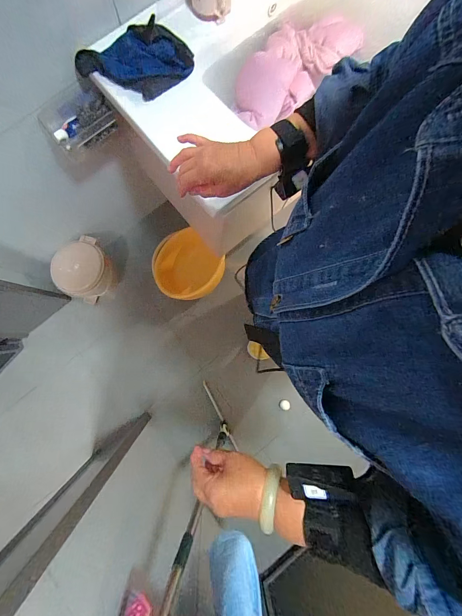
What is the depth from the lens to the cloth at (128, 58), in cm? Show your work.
Edges: (82, 79), (174, 33)
True span across the line of sight ≈ 22.4 cm
Span in the image = √((174 − 82)² + (79 − 33)²) = 103 px
Focal length ≈ 290 px
Depth = focal length × true span / span in the image = 290 × 22.4 / 103 = 63.1 cm
